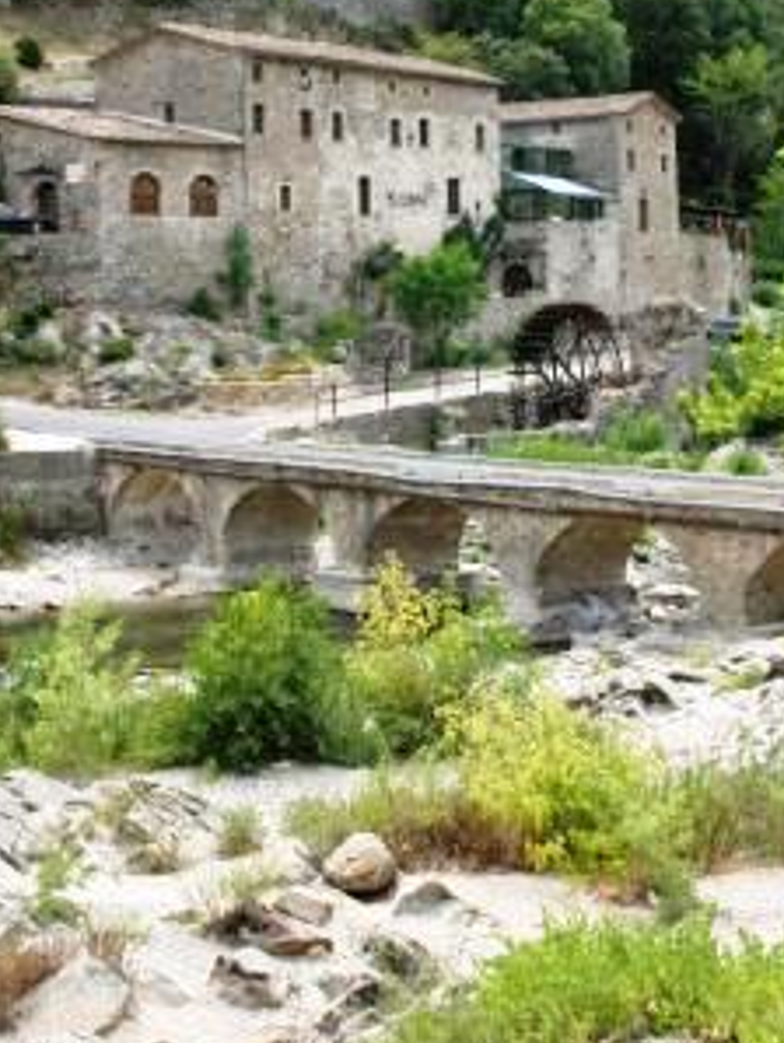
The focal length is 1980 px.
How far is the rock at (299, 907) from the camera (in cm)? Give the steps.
Opposite edges: (275, 896), (332, 916)
True size ≈ 39.2 cm
Size in pixels = √((332 − 275)² + (916 − 896)²) = 60 px
Distance = focal length × true size ÷ size in pixels = 1980 × 39.2 ÷ 60 = 1293.6 cm
